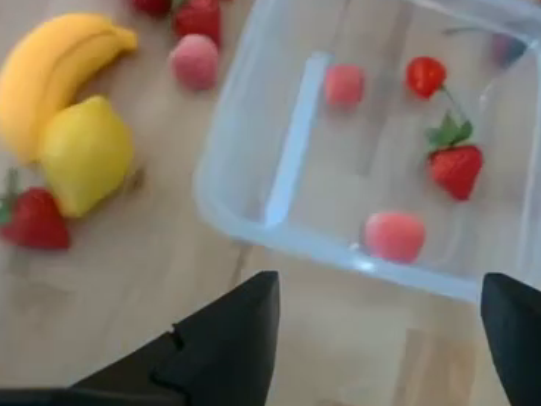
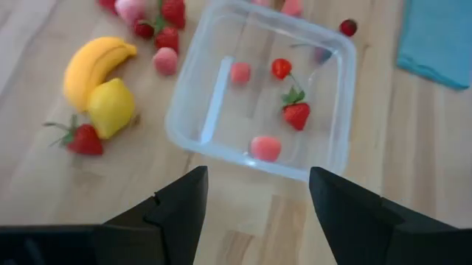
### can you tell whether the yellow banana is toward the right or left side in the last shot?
left

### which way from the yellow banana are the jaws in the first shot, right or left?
right

